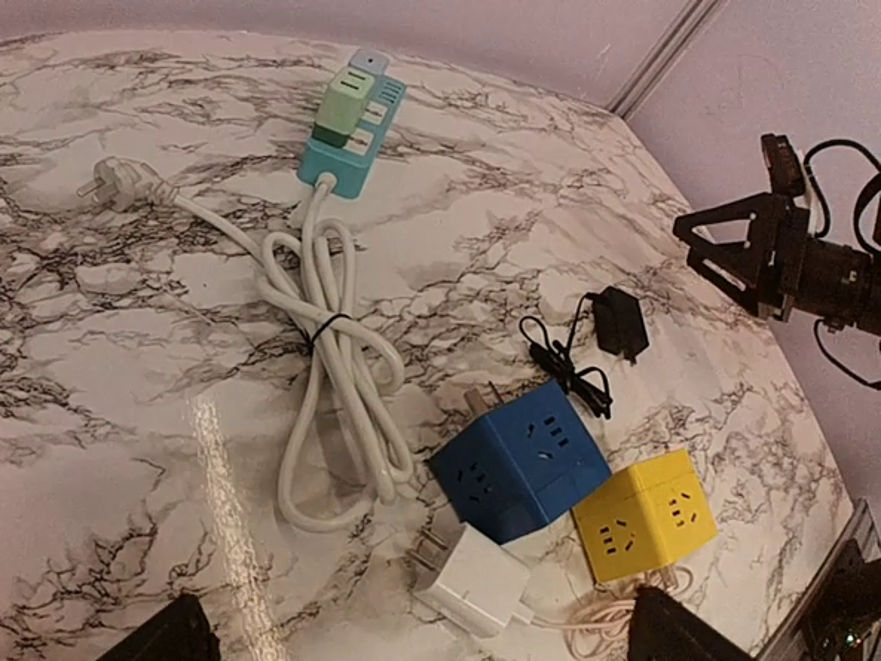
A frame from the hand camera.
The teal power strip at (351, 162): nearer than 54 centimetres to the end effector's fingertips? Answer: yes
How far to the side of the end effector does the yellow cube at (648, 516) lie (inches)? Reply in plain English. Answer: The side offset from the fingertips to the yellow cube at (648, 516) works out to 4.8 inches right.
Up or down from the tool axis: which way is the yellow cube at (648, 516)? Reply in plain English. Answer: In the tool frame, pointing straight at the yellow cube at (648, 516) requires the gripper to move down.
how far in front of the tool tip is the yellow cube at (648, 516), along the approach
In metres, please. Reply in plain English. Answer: Along the tool axis, the yellow cube at (648, 516) sits beyond the tool tip by 0.120 metres.
